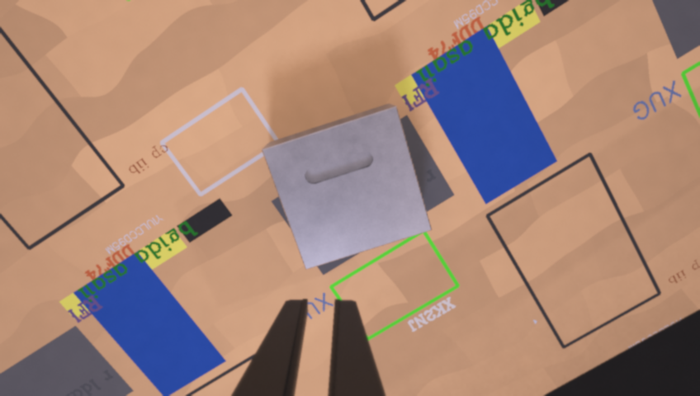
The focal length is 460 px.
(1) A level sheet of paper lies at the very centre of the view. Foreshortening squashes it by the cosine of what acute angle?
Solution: 14 deg.
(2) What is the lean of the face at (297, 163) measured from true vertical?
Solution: 90 deg.
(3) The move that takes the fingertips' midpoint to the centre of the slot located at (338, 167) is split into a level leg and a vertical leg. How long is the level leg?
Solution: 0.9 inches.
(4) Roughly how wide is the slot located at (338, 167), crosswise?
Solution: 0.3 inches.
